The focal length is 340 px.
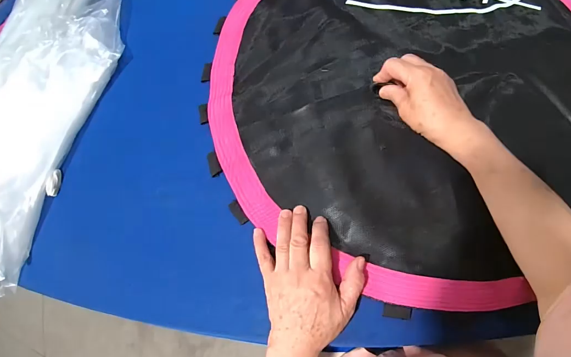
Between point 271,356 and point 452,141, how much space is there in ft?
1.043

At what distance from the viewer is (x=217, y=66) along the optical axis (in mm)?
502

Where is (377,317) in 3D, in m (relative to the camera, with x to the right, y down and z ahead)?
(0.102, 0.164, 0.364)

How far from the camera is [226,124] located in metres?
0.472

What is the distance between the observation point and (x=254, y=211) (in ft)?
1.390

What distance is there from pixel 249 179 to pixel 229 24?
0.265m

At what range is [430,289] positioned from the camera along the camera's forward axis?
347 millimetres

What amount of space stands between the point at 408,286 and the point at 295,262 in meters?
0.132

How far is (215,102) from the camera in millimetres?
485

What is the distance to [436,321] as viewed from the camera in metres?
0.357

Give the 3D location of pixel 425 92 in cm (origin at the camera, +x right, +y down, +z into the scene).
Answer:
(15.5, -10.1, 35.5)

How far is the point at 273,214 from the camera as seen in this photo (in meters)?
0.422

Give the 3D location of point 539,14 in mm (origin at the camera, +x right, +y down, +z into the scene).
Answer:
(438, -323, 441)

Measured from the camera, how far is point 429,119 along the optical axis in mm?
356

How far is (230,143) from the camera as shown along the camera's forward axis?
0.462m
